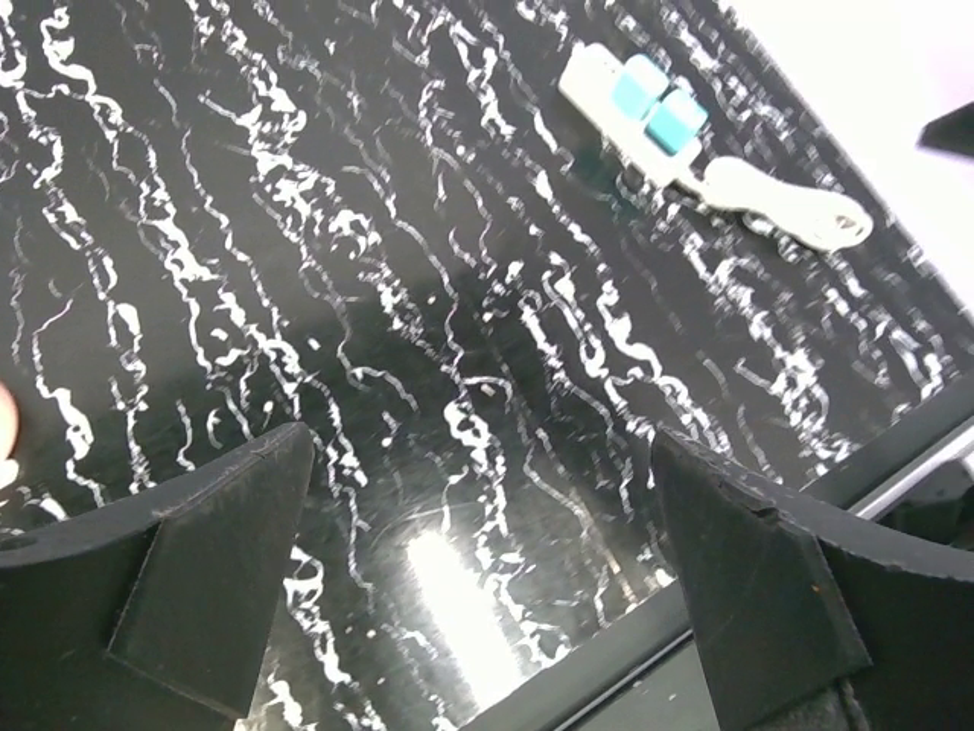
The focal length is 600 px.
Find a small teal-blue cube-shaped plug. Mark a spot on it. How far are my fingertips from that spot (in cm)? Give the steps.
Where the fingertips would meet: at (481, 448), depth: about 14.9 cm
Small teal-blue cube-shaped plug: at (677, 118), depth: about 54.5 cm
Ahead = object depth - fingertip depth = 54.5 - 14.9 = 39.6 cm
Right of the fingertips: about 17.6 cm
Down from the fingertips: about -25.3 cm
Straight-line distance = sqrt(ahead^2 + right^2 + down^2) = sqrt(39.6^2 + 17.6^2 + (-25.3)^2) = 50.2 cm
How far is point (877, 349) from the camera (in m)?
0.59
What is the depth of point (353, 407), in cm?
44.8
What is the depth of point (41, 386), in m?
0.40
